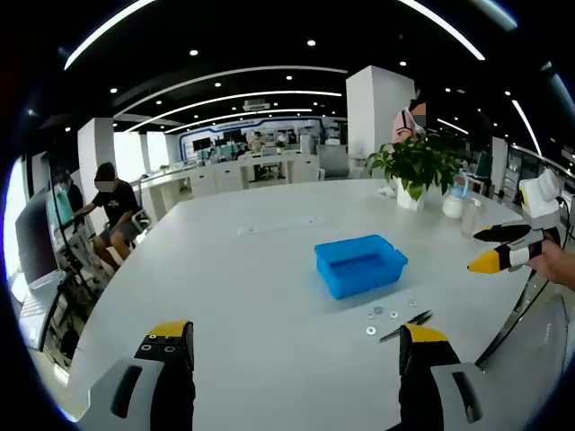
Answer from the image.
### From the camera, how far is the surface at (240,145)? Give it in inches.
About 178.5in from the camera.

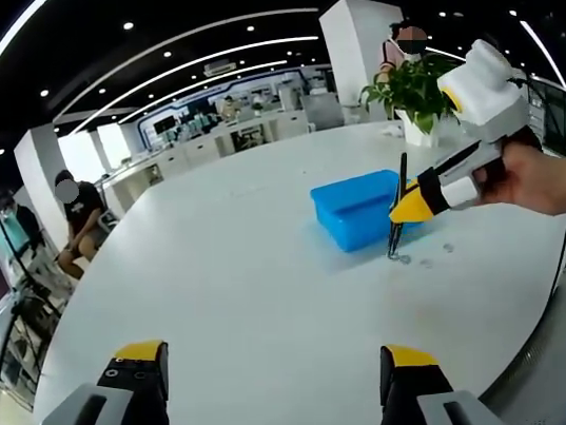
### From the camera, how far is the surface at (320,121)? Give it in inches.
About 94.0in from the camera.

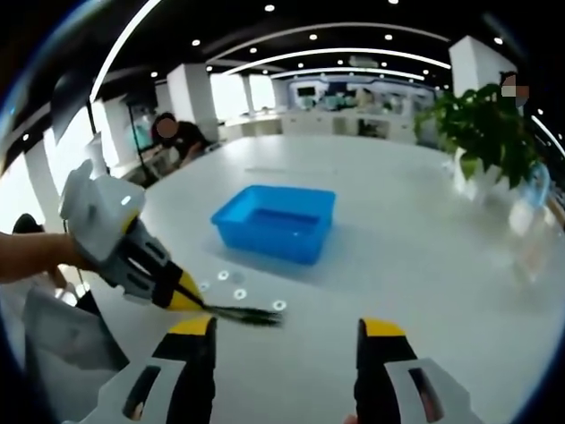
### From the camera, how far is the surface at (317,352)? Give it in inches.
About 5.8in from the camera.

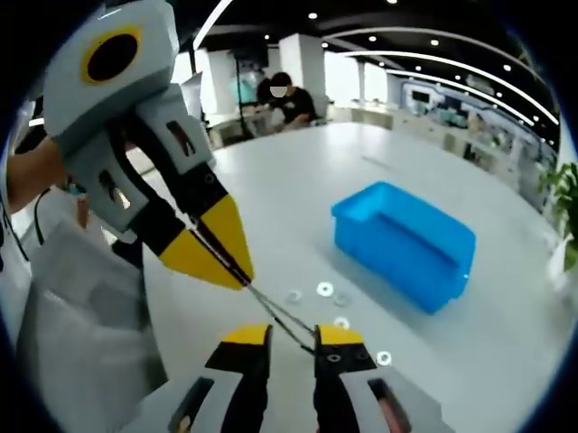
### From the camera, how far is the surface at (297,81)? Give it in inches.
About 110.1in from the camera.

